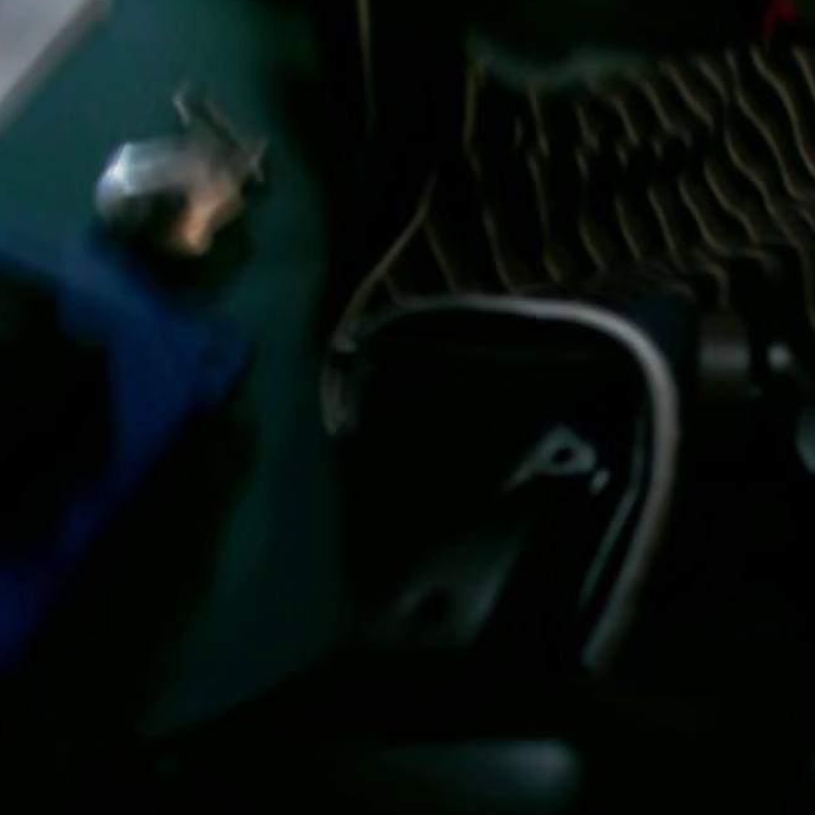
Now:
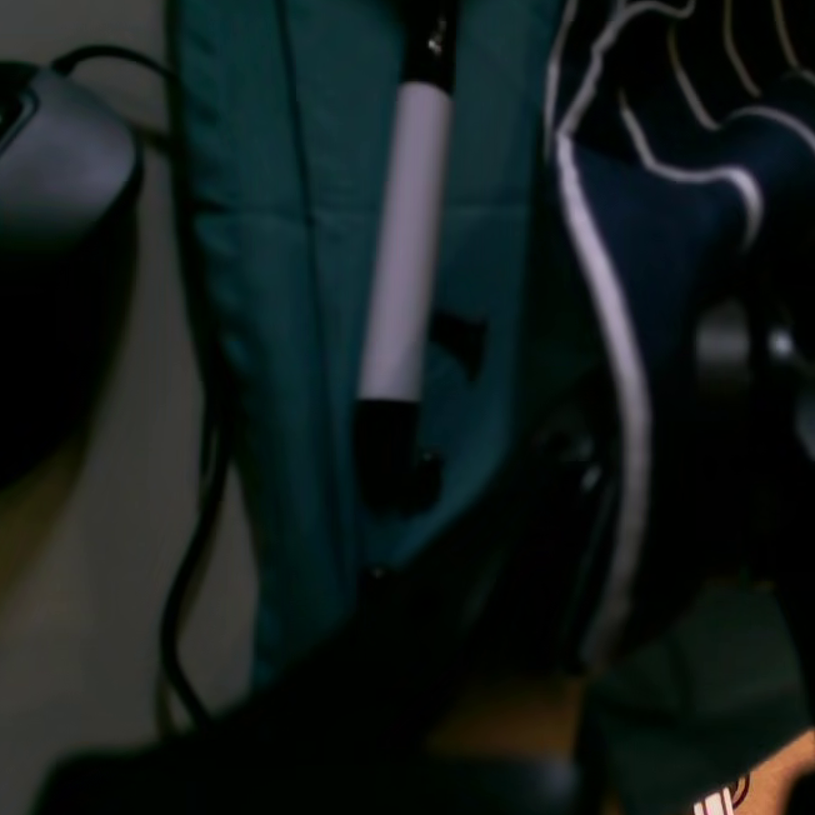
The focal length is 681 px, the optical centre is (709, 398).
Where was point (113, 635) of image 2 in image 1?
out of view
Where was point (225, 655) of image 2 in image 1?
out of view
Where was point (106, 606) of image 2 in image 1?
out of view
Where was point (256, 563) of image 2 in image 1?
out of view
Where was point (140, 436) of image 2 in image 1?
out of view
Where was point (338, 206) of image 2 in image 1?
out of view
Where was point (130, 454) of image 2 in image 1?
out of view
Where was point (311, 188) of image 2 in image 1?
out of view
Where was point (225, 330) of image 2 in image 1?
out of view
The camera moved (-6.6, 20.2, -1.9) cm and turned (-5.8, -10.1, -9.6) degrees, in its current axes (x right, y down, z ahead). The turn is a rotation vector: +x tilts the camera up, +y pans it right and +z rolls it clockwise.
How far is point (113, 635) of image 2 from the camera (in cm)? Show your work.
Match in image 1: out of view, so can't triangulate
Estimated depth ≈ 17.6 cm
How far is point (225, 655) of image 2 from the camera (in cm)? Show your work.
Match in image 1: out of view, so can't triangulate
Estimated depth ≈ 18.7 cm
